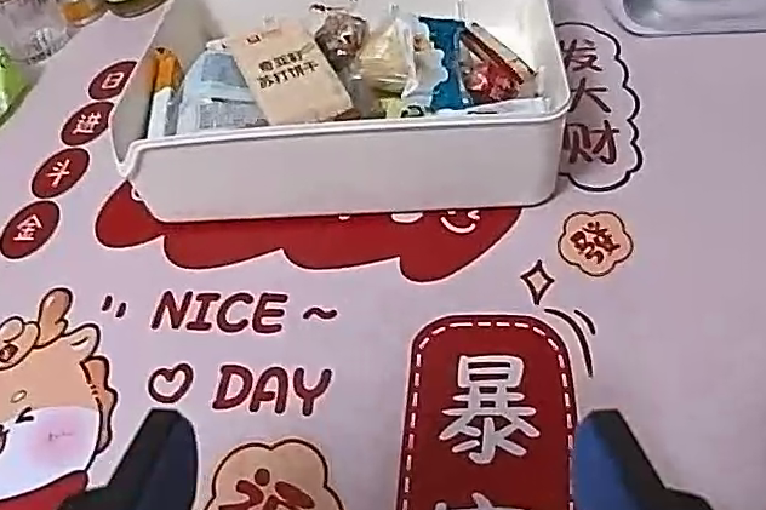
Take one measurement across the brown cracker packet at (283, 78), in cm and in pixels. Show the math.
Real span ≈ 5.8 cm
Opposite edges: (253, 95), (324, 55)
Span in pixels = √((324 - 253)² + (95 - 55)²) = 81 px
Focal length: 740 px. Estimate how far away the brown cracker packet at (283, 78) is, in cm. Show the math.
Distance from the camera = focal length · real span / span in pixels = 740 · 5.8 / 81 = 53.0 cm
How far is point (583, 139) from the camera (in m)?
0.536
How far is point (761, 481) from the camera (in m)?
0.340
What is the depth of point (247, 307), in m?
0.469
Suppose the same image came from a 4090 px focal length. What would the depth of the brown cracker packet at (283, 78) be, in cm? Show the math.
Distance from the camera = focal length · real span / span in pixels = 4090 · 5.8 / 81 = 292.9 cm
